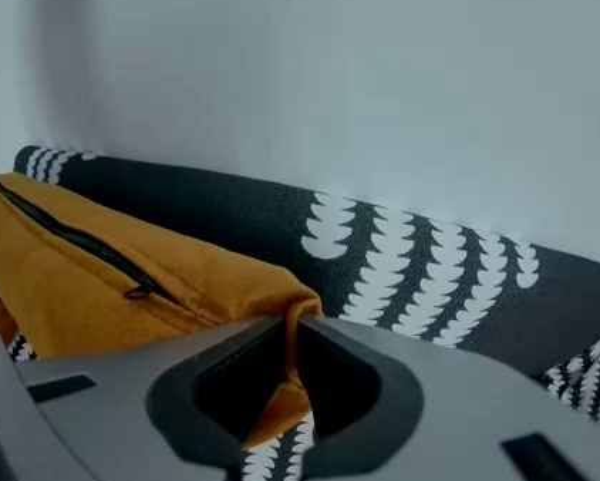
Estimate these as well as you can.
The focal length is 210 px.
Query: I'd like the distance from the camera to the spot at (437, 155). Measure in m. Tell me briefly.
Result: Estimated at 0.169 metres.
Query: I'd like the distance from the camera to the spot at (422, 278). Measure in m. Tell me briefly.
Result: Estimated at 0.211 metres.
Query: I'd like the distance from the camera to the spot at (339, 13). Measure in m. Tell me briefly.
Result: Estimated at 0.102 metres.
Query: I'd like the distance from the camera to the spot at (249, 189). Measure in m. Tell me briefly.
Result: Estimated at 0.219 metres.
